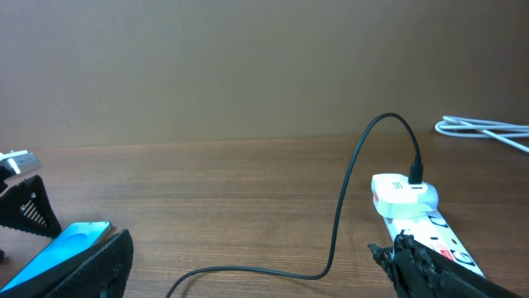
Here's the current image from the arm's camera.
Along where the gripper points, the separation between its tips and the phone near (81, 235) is 21.2 centimetres.
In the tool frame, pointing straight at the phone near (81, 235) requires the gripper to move down.
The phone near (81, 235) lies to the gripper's left.
